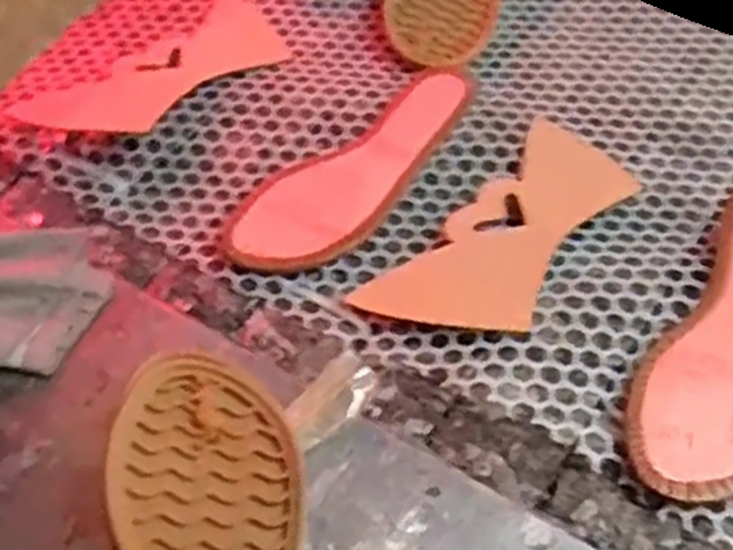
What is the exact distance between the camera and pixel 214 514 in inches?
16.08

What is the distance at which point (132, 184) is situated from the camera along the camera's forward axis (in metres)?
0.624

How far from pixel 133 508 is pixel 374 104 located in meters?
0.365

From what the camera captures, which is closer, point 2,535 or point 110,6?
point 2,535

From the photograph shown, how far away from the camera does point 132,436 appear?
16.97 inches

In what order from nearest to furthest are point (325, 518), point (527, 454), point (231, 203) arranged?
point (325, 518) → point (527, 454) → point (231, 203)

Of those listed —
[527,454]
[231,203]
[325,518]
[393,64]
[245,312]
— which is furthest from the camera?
[393,64]

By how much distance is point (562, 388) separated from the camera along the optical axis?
20.24 inches

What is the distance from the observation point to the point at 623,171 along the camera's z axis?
0.633 metres

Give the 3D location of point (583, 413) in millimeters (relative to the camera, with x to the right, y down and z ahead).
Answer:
(115, 74, 506)

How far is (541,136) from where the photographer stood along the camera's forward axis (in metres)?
0.651

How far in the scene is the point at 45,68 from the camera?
681mm

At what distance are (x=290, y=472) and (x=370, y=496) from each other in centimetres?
4.8

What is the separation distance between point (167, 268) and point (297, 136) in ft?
0.467

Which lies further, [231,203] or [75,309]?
[231,203]

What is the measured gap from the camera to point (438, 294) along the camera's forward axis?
22.15 inches

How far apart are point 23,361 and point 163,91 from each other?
0.816 ft

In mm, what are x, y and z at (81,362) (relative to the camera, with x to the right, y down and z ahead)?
(-150, 46, 494)

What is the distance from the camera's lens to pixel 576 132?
672mm

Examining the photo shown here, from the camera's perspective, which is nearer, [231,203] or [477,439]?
[477,439]

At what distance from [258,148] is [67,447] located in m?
0.260

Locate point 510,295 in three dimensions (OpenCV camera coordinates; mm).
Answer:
(83, 12, 552)

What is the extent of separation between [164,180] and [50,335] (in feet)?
0.530
